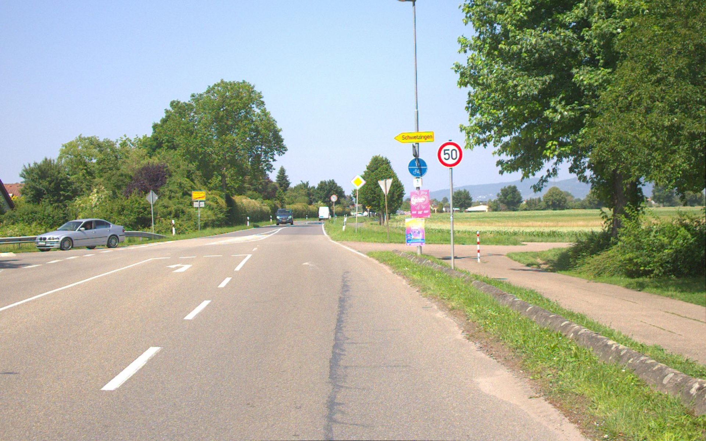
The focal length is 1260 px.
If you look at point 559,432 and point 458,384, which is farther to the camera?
point 458,384

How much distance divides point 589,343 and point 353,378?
2411 mm

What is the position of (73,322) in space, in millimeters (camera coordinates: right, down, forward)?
(-3419, 1310, 15552)

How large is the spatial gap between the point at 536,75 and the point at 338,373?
21.3 metres

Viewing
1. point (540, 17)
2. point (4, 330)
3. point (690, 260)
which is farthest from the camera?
point (540, 17)

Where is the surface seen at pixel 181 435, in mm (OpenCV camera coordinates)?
(-1087, 1400, 8087)

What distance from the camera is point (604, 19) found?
2996 centimetres

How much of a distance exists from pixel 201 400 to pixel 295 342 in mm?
3770

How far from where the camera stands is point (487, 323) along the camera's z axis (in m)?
15.1

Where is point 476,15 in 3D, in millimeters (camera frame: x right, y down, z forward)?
(3457, -5463, 34531)

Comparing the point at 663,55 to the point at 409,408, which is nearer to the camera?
the point at 409,408

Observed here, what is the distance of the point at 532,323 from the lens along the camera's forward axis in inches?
548

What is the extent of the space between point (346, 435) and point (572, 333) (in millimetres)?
4978

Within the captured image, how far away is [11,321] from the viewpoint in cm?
1615

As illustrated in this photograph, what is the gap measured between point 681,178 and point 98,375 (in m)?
14.0

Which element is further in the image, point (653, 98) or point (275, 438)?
point (653, 98)

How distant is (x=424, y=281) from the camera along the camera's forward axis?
22834 millimetres

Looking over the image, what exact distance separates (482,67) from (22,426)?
2540 cm

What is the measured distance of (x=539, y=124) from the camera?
110 ft

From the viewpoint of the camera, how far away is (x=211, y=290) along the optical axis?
67.4 feet

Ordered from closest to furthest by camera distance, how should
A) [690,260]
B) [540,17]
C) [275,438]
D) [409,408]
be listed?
[275,438]
[409,408]
[690,260]
[540,17]

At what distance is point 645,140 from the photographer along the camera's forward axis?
22.6 meters

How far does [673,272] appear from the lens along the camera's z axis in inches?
1119
